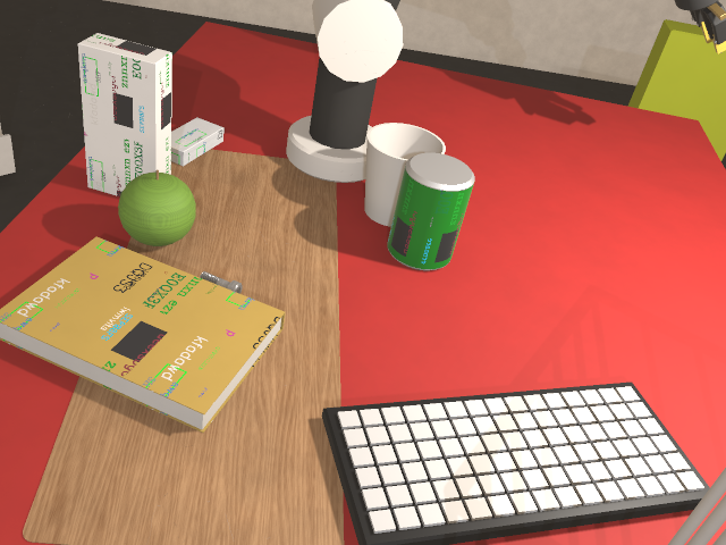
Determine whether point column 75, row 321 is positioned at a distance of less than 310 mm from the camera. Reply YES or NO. NO.
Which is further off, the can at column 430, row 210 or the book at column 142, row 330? can
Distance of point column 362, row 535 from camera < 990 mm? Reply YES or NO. YES.
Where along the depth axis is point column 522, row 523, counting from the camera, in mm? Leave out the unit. 552
